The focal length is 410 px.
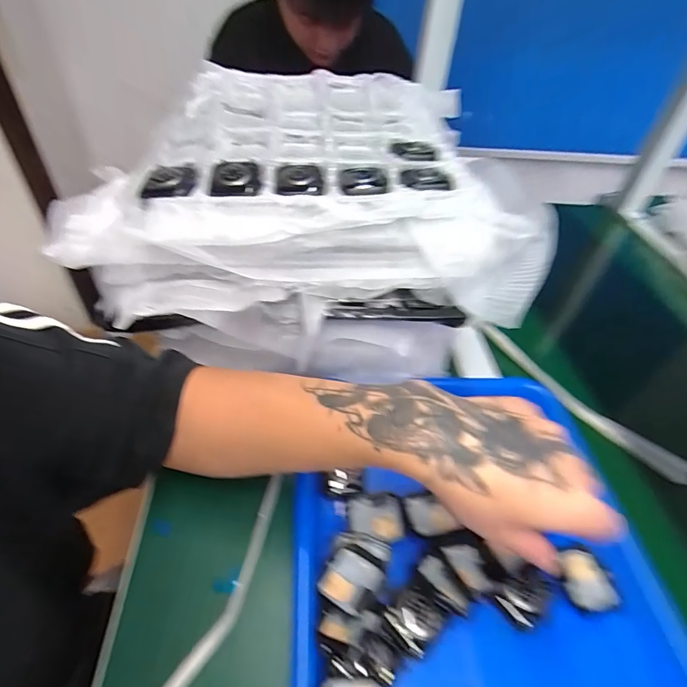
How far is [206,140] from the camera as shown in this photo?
1.222ft

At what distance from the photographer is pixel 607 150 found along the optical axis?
4.398 ft

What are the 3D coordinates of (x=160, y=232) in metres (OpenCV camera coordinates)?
(-0.129, -0.078, 0.292)

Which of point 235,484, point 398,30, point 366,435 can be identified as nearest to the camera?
point 366,435

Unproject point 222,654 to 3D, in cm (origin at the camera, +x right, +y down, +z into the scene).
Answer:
(-8.8, 22.7, 30.0)

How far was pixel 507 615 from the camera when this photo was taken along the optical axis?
11.30 inches

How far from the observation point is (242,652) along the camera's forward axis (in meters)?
0.302

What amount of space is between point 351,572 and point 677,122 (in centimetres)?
80.1

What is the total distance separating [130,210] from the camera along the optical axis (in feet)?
0.989

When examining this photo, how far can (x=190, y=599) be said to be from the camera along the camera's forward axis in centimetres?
32.0

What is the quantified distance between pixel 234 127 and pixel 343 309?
198 mm

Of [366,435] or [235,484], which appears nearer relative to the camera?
[366,435]

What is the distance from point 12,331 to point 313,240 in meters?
0.204

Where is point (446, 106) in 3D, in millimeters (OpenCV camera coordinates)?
(116, -266, 462)

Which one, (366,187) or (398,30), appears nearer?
(366,187)

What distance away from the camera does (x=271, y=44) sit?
99.7 cm

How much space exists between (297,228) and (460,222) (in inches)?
4.81

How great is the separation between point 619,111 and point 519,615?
4.679 feet

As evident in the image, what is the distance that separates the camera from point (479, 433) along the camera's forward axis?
21.7cm

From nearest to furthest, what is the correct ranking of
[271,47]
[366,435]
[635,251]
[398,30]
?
1. [366,435]
2. [635,251]
3. [271,47]
4. [398,30]

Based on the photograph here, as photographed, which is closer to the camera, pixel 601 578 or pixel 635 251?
pixel 601 578

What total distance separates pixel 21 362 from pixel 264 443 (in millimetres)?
154

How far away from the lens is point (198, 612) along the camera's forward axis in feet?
1.045
